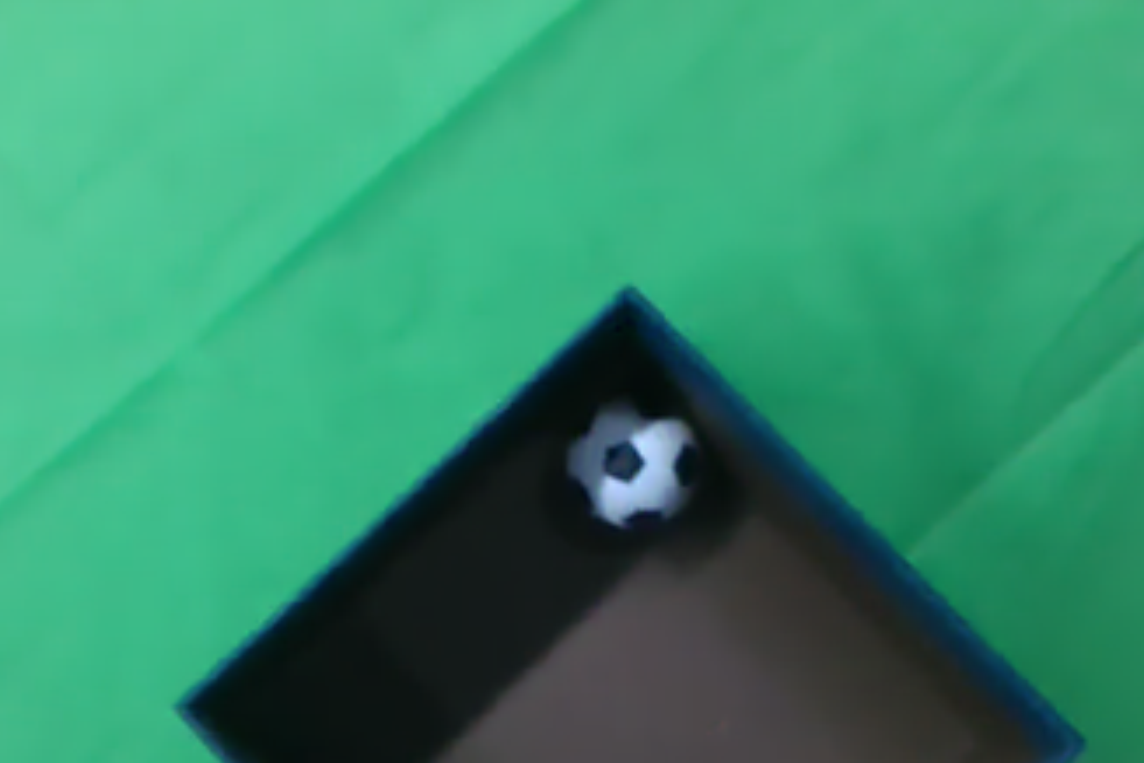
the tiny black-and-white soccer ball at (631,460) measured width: 3 cm
